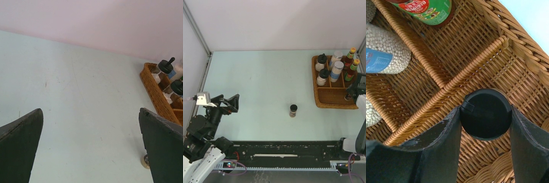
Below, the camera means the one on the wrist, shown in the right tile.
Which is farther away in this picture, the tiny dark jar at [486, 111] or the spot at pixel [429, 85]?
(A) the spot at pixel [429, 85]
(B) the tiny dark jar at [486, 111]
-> (A)
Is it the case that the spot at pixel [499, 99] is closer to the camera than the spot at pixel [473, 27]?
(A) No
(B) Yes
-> (B)
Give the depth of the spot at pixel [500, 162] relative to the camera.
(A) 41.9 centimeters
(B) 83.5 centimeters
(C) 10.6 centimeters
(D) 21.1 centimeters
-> (D)
